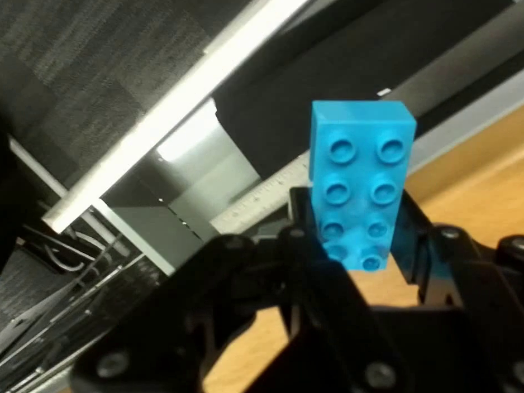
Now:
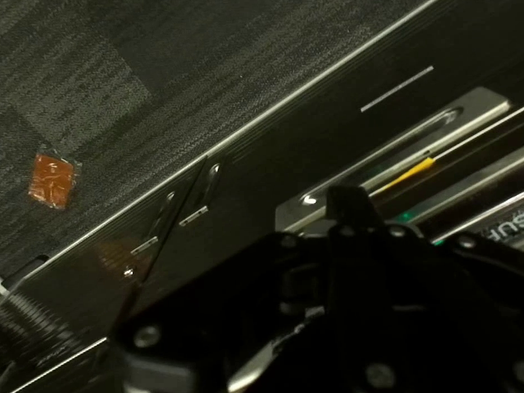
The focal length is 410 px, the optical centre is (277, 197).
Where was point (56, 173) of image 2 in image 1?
hidden
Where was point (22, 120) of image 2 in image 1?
[124, 91]
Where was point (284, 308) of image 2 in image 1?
on the gripper
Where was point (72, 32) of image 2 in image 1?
[162, 9]
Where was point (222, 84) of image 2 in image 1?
hidden
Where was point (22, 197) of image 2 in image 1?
hidden
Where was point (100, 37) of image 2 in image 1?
[184, 11]
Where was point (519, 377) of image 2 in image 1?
on the gripper
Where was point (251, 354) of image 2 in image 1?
on the gripper
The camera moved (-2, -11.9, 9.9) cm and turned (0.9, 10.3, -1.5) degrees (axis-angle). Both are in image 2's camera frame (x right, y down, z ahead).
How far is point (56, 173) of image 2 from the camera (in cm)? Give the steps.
Same point in image 1: hidden, so can't triangulate
Depth by eye ≈ 112.0 cm
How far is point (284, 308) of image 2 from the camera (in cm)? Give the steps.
Same point in image 1: it moves with the camera, so can't triangulate
Depth by eye ≈ 12.4 cm
